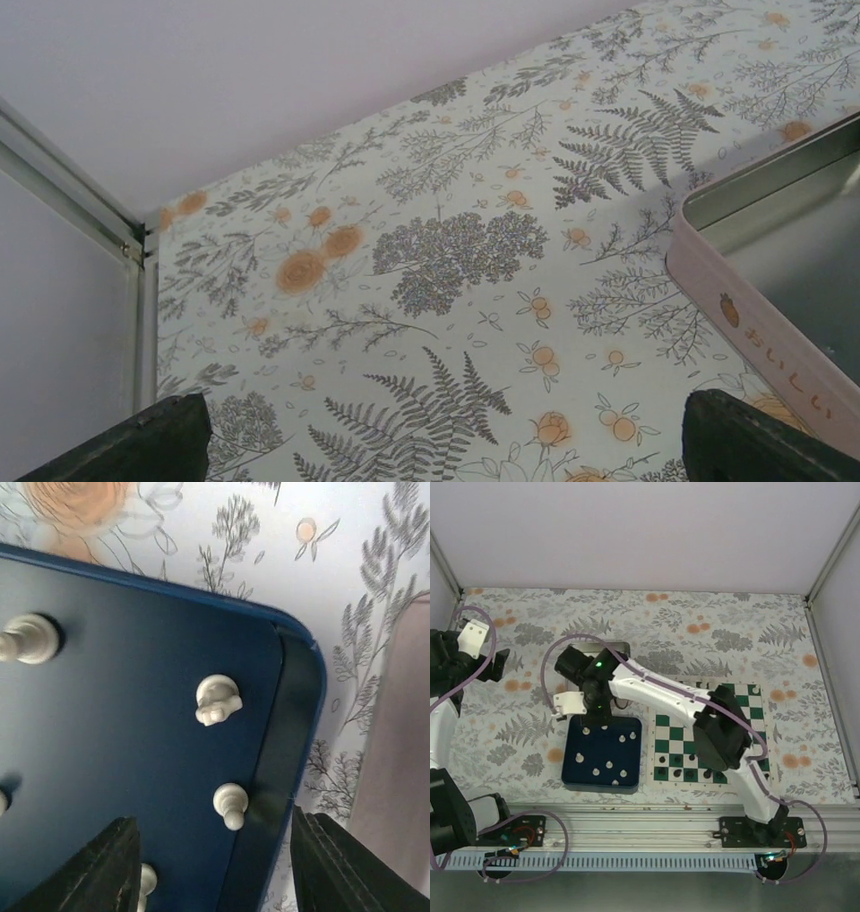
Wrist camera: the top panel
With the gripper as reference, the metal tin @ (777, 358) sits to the right.
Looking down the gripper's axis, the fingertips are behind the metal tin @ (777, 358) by 13.4 centimeters.
